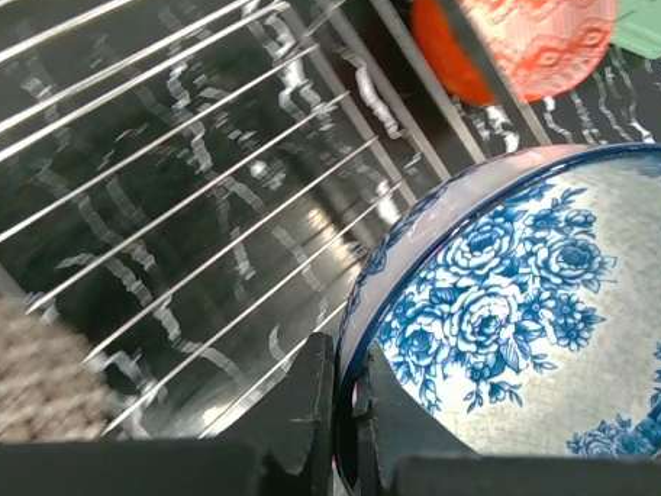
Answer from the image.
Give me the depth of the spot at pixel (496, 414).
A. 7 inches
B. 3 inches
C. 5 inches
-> A
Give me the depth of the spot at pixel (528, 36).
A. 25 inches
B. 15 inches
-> B
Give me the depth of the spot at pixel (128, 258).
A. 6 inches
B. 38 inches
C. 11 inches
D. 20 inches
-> C
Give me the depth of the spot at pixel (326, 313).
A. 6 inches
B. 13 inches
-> B
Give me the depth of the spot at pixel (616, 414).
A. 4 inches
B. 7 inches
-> B
